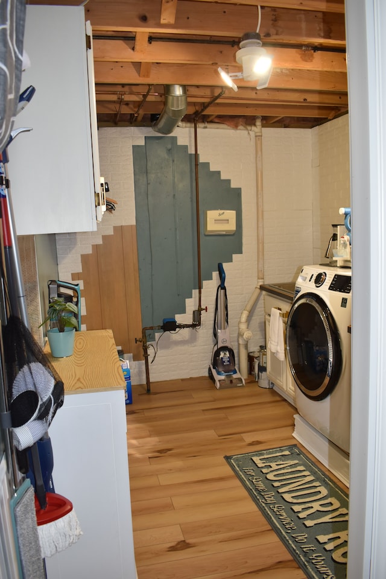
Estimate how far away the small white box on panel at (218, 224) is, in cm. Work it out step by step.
Opposite edges: (204, 222), (236, 222)
Physical span ≈ 29.4 cm
Apparent span = 236 - 204 = 32 px
Focal length ≈ 460 px
Distance = focal length * physical span / apparent span = 460 * 29.4 / 32 = 422.6 cm
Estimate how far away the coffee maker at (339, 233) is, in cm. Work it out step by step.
Opposite edges: (340, 207), (338, 266)
Physical span ≈ 35.6 cm
Apparent span = sqrt((340 - 338)^2 + (266 - 207)^2) = 59 px
Distance = focal length * physical span / apparent span = 460 * 35.6 / 59 = 277.6 cm
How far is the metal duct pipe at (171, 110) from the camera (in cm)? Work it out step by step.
Opposite edges: (180, 84), (164, 135)
Physical span ≈ 37.4 cm
Apparent span = sqrt((180 - 164)^2 + (135 - 84)^2) = 53 px
Distance = focal length * physical span / apparent span = 460 * 37.4 / 53 = 324.6 cm
